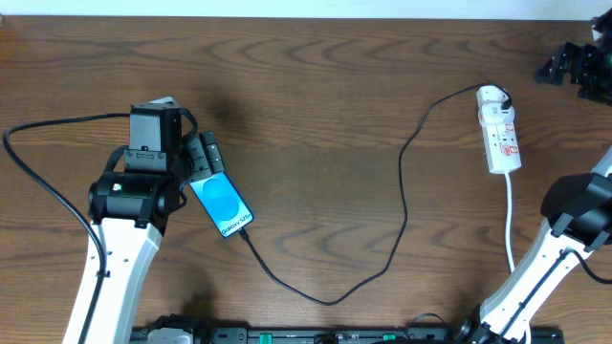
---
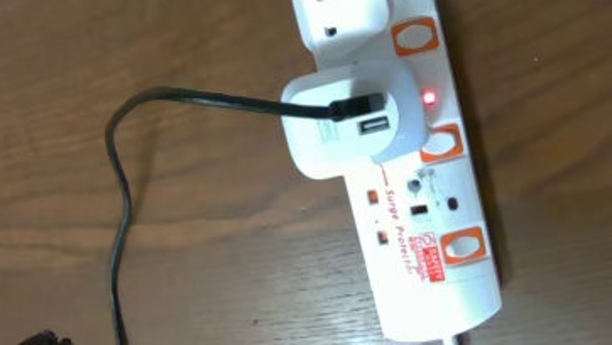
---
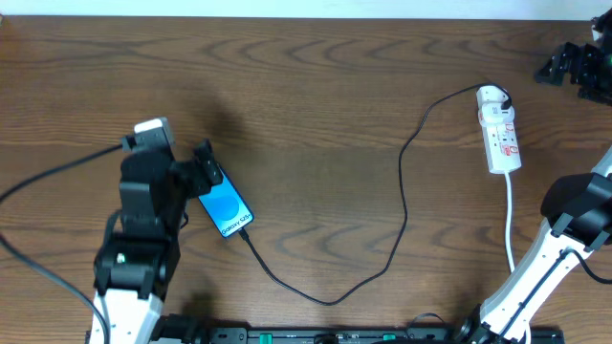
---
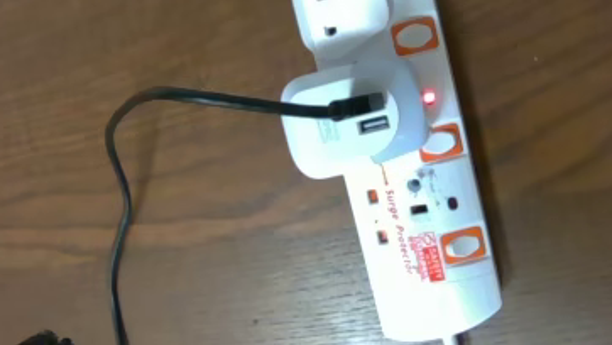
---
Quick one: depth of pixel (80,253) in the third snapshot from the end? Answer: about 394 millimetres
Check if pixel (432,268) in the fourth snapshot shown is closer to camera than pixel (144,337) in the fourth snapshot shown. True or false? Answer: true
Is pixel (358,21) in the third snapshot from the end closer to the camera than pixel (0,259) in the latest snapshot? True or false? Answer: true
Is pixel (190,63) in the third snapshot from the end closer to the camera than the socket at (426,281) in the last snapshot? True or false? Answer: false
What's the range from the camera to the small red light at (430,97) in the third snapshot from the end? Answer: about 269 millimetres
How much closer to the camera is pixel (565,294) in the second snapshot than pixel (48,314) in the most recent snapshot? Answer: 125 millimetres
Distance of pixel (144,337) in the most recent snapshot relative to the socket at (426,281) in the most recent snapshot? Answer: about 212 millimetres
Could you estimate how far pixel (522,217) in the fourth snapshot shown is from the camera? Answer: about 291 millimetres
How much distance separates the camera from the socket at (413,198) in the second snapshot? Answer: about 281 millimetres
